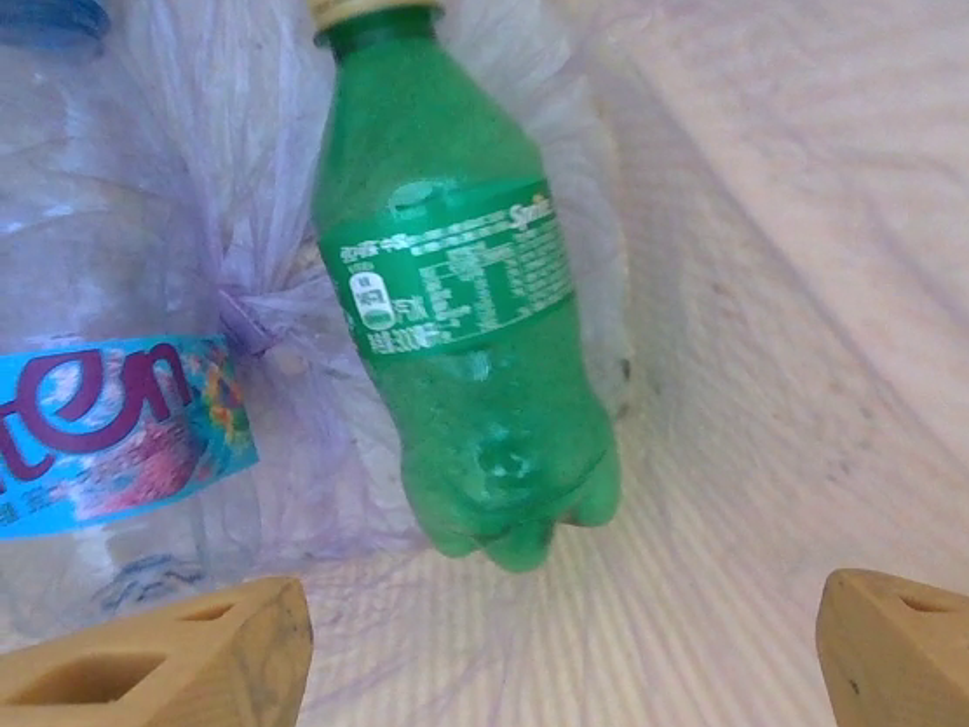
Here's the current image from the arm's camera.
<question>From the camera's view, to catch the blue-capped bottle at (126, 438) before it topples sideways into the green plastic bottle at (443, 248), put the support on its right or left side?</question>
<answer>Right.</answer>
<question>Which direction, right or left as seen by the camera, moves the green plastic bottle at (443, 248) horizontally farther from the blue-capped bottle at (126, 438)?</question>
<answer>Right.</answer>
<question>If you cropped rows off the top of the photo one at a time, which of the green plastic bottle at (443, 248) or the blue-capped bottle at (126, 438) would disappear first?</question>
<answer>The green plastic bottle.</answer>
